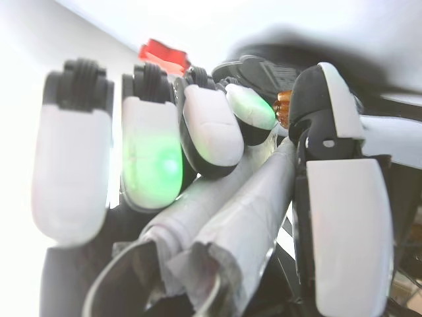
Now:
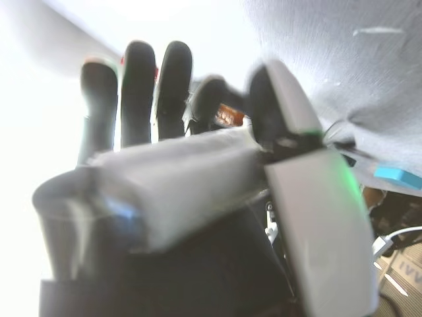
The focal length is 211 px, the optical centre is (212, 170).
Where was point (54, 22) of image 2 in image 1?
[58, 28]
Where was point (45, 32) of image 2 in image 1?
[51, 43]
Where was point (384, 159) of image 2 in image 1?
out of view
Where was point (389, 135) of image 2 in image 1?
out of view
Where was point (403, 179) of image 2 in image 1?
out of view
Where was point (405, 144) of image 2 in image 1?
out of view
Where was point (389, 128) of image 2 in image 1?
out of view
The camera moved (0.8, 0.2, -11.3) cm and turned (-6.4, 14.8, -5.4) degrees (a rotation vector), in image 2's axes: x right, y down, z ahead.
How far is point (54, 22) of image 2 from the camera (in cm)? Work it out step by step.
Same point in image 1: (58, 28)
Lens distortion: too large to triangulate
Depth by eye ~ 26.8 cm
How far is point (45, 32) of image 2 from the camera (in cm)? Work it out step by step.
Same point in image 1: (51, 43)
Lens distortion: too large to triangulate
Depth by eye ~ 27.2 cm
